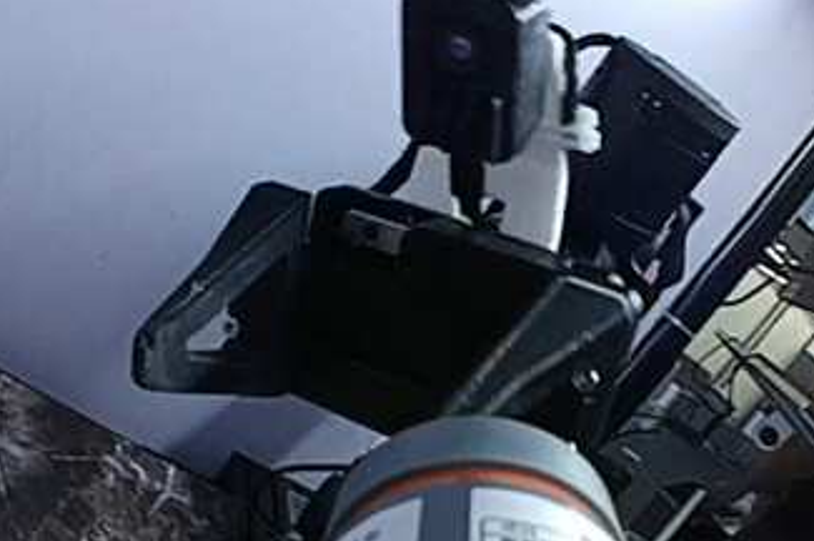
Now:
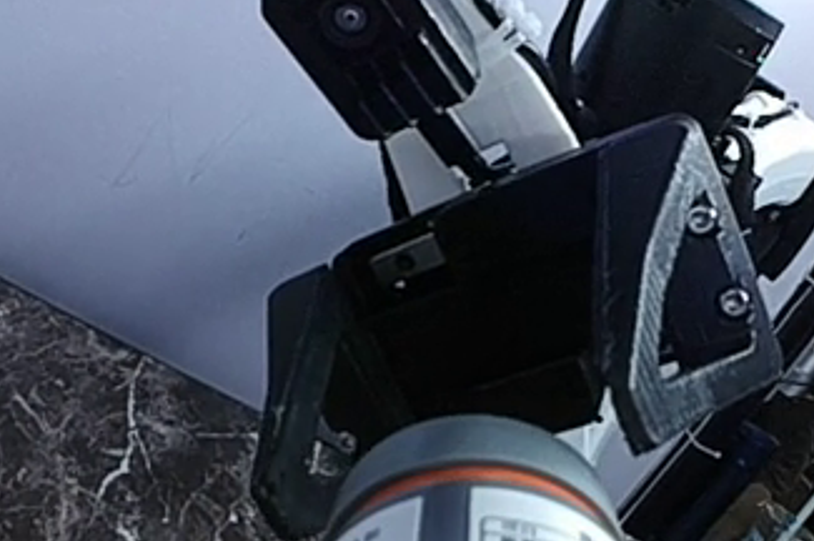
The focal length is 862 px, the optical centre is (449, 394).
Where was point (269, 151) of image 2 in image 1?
[133, 172]
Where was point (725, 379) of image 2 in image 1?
moved
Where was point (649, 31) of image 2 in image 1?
moved
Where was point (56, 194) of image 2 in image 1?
out of view
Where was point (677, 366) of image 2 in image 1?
moved
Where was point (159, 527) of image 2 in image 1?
out of view
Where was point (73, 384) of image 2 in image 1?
out of view
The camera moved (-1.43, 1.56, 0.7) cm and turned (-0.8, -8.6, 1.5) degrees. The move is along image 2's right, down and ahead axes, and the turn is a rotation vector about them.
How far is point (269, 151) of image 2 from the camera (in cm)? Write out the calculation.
In image 1: (133, 172)
Lens distortion: too large to triangulate
Depth ≈ 70.2 cm
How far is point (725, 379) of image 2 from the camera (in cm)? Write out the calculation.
In image 1: it moved, so can't triangulate
Depth ≈ 17.6 cm
